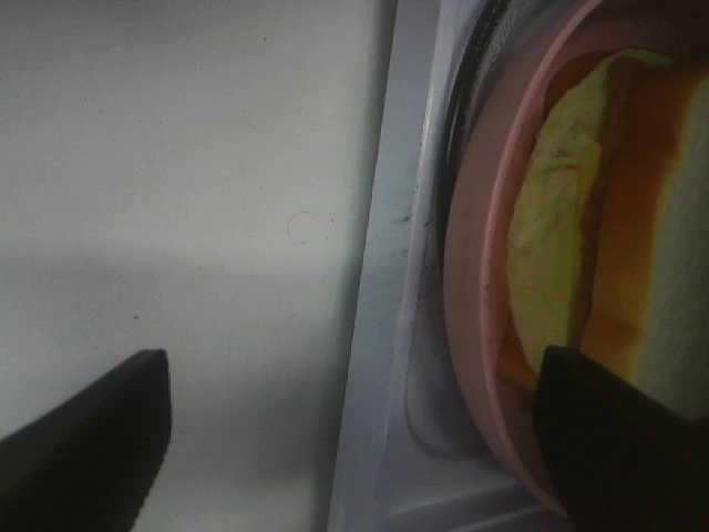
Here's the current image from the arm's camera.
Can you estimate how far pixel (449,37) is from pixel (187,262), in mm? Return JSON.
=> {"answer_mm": 126}
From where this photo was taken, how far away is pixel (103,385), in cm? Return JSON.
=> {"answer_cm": 9.8}
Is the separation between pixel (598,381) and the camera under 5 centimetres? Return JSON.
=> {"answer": false}
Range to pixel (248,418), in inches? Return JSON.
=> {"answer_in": 9.0}
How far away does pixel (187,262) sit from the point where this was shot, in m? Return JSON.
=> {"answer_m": 0.206}
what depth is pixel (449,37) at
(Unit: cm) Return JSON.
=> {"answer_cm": 20.1}
